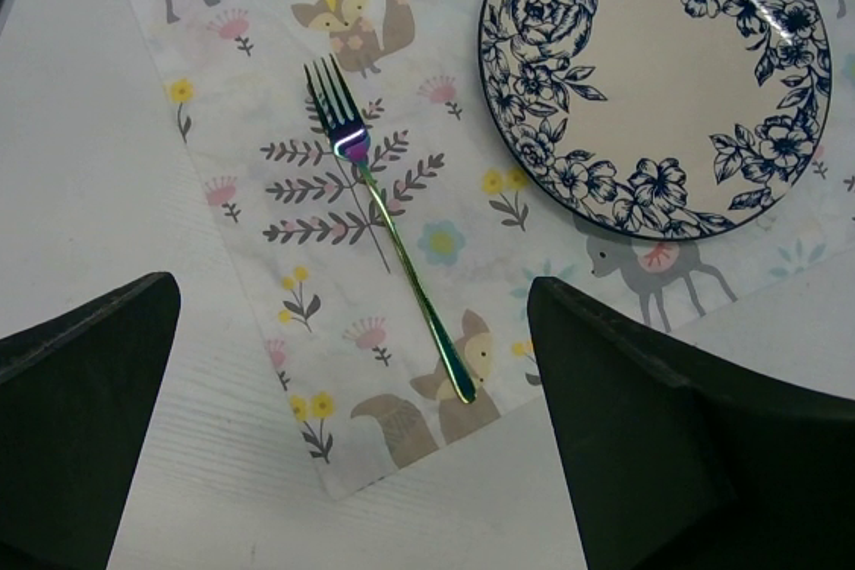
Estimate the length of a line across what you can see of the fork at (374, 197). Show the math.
True size ≈ 21.0 cm
Edges: (316, 61), (460, 399)
Size in pixels = sqrt((460 - 316)^2 + (399 - 61)^2) = 367 px
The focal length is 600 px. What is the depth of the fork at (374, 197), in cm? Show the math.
Distance from the camera = focal length * true size / size in pixels = 600 * 21.0 / 367 = 34.3 cm
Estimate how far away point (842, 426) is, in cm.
5.2
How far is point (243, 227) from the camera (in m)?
0.333
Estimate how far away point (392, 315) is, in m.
0.334
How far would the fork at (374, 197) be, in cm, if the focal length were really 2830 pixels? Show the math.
Distance from the camera = focal length * true size / size in pixels = 2830 * 21.0 / 367 = 161.9 cm
